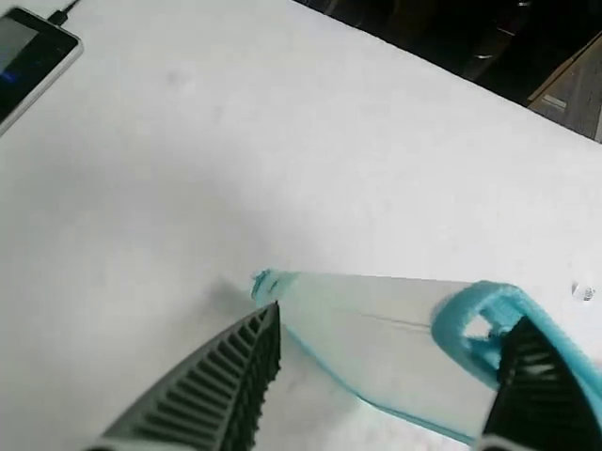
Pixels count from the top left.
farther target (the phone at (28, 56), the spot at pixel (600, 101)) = spot at pixel (600, 101)
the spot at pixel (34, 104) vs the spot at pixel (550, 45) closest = spot at pixel (34, 104)
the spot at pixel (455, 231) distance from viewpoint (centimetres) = 37.1
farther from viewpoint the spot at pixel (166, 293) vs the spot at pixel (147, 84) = spot at pixel (147, 84)
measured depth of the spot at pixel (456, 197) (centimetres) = 38.2
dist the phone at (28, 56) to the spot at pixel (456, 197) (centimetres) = 39.1
